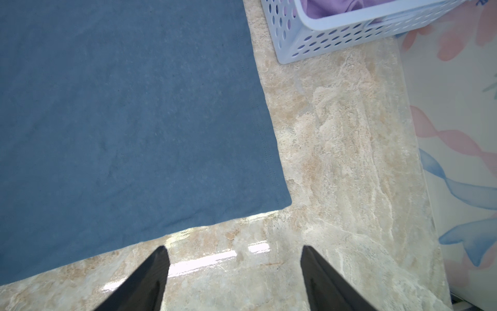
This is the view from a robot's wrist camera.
Question: Suppose the lens faces south horizontally: is the blue cloth at (x=138, y=148) more to the east or west of the image centre?
Answer: East

Question: Between the blue cloth at (x=138, y=148) and the image centre, which has the larger pixel x-coordinate, the centre or the object?
Answer: The centre

